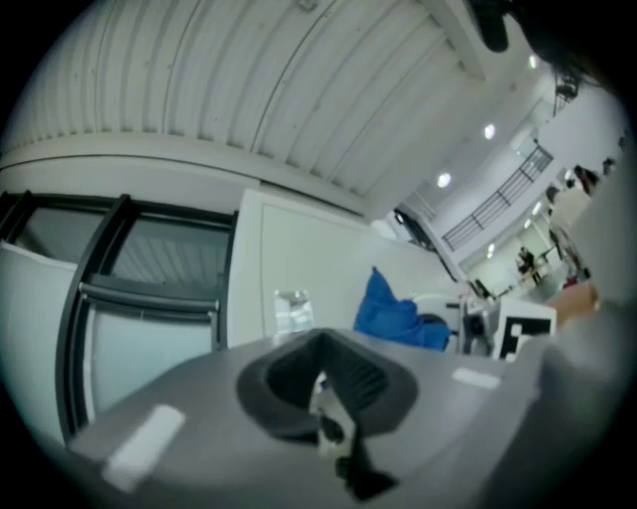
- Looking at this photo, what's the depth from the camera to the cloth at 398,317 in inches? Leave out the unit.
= 4.7
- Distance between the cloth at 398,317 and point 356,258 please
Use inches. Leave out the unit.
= 6.3
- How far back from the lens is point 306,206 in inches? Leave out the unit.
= 11.3
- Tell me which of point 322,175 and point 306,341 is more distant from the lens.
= point 322,175
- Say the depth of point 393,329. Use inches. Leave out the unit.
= 4.5
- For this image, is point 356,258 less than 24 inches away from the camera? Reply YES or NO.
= YES
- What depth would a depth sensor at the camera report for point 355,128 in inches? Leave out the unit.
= 39.4
